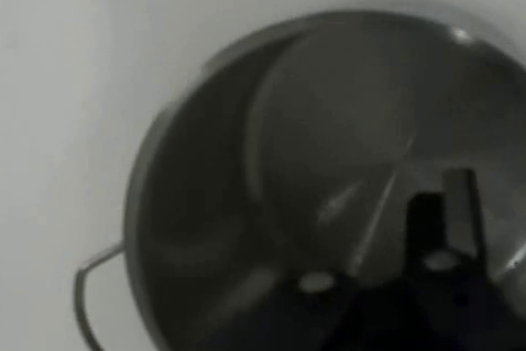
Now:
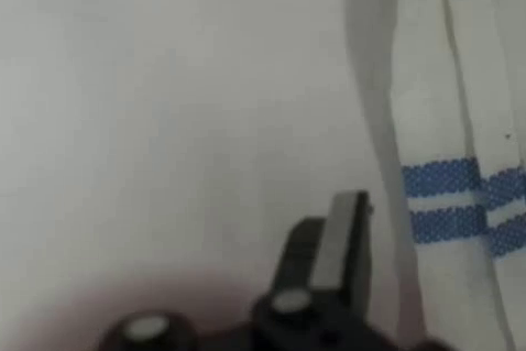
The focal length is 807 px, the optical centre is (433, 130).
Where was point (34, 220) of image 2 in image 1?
out of view
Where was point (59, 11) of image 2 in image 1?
hidden
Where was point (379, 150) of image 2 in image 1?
out of view
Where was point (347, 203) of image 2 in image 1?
on the gripper
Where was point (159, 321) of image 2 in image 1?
on the gripper
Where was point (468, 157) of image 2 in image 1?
out of view
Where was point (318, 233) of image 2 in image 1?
on the gripper
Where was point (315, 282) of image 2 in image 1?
on the gripper
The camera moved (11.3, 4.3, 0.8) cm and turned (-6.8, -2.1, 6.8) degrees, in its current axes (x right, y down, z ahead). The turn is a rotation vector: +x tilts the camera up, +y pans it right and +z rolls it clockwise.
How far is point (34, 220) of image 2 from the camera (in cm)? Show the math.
Match in image 1: out of view, so can't triangulate
Depth by eye ~ 25.2 cm
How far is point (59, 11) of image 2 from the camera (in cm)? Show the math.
Match in image 1: hidden, so can't triangulate
Depth by eye ~ 22.6 cm
